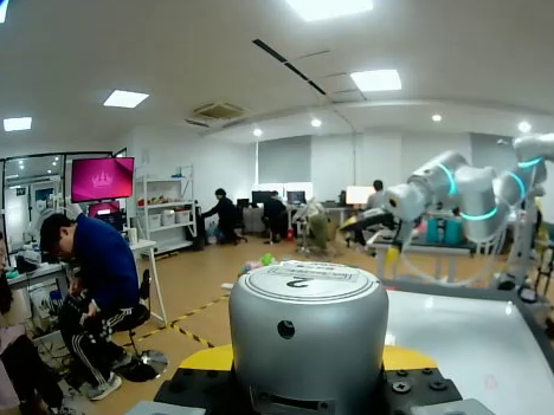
Question: What's the straight distance from the spot at (336, 247) over to the spot at (358, 120)? [centimeters]
Answer: 249

Question: Quick one: depth of the spot at (126, 161)? [centimeters]
Answer: 193

Question: How far is the spot at (483, 173) from where the picture was taken? [centimeters]
Answer: 43

Question: What's the as-the-crow-flies distance from the spot at (180, 166) to the spot at (206, 157)? [centimeters]
Answer: 67

Question: Next, the distance between the spot at (266, 240) and the spot at (126, 161). [centimeters]
Answer: 394

Question: closer one? the spot at (266, 240) / the spot at (336, 247)
Answer: spot at (336, 247)

Question: whats closer to the camera the spot at (358, 120) or the spot at (206, 157)
Answer: spot at (358, 120)

Question: Depth estimate for the spot at (180, 166), please. [centimeters]
Answer: 495

